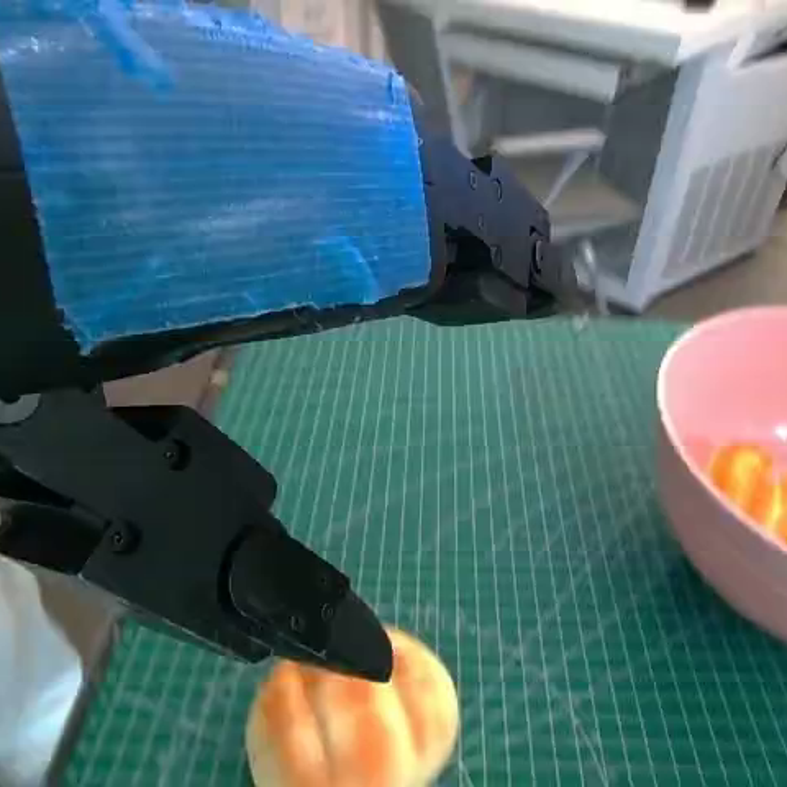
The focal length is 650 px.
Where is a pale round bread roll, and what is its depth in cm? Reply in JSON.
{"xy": [323, 728], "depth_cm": 21.4}
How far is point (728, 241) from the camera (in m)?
1.78
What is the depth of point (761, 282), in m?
1.77
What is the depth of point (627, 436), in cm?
40.3
